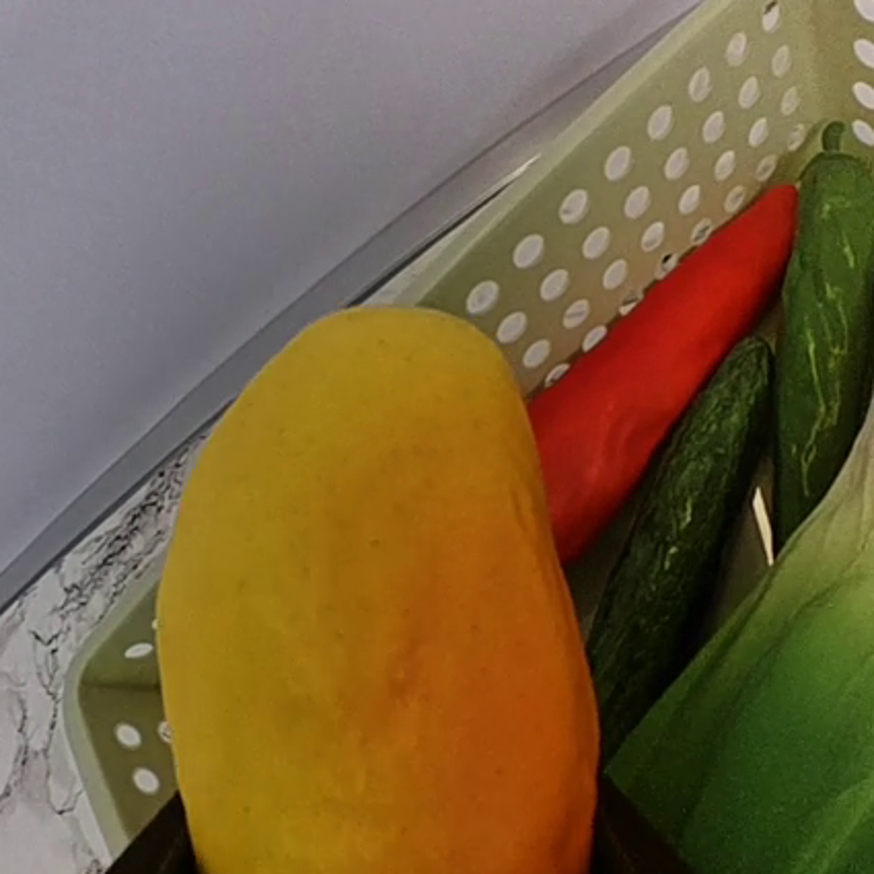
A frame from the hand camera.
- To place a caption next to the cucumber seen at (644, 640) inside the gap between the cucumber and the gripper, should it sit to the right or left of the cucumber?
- left
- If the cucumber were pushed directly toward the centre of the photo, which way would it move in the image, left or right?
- left
